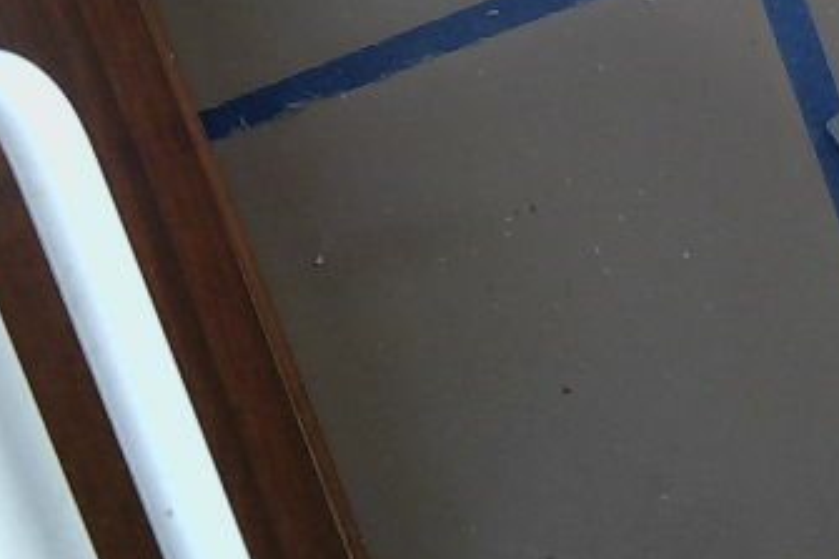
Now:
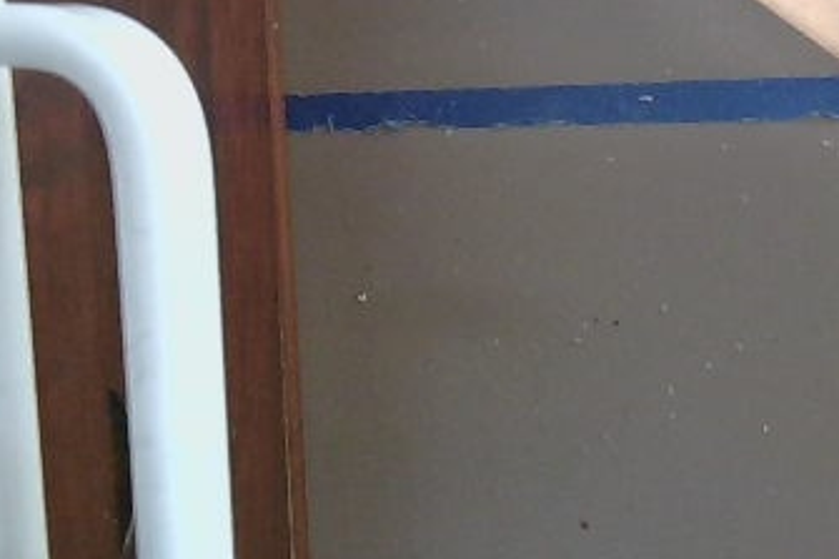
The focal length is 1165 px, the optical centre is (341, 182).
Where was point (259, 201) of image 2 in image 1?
[199, 203]
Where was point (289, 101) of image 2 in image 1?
[203, 116]
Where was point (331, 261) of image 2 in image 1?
[283, 239]
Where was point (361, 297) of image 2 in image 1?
[318, 260]
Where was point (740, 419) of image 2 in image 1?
[662, 255]
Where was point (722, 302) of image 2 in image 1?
[613, 160]
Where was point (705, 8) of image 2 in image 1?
out of view
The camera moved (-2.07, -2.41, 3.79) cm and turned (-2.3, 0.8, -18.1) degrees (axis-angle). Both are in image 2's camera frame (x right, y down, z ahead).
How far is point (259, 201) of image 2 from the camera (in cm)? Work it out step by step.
In image 1: (199, 203)
Lens distortion: small
Without the rotation = (199, 203) rotated by (2.3, -0.8, 18.1) degrees = (190, 109)
Disparity in y = 109 - 201 = -92 px
Pixels from centre = 109 - 182 = -73 px
Depth = (focal length × move down - pixels from centre × move ahead) / disparity = (1165 × (-2.41) - (-73) × 3.79) / (-92) = (-2807.65 - (-276.67)) / (-92) = -2530.98 / (-92) = 27.5 cm
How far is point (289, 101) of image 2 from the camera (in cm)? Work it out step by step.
In image 1: (203, 116)
Lens distortion: small
Without the rotation = (203, 116) rotated by (2.3, -0.8, 18.1) degrees = (221, 27)
Disparity in y = 27 - 101 = -74 px
Pixels from centre = 27 - 182 = -155 px
Depth = (focal length × move down - pixels from centre × move ahead) / disparity = (1165 × (-2.41) - (-155) × 3.79) / (-74) = (-2807.65 - (-587.45)) / (-74) = -2220.2 / (-74) = 30.0 cm
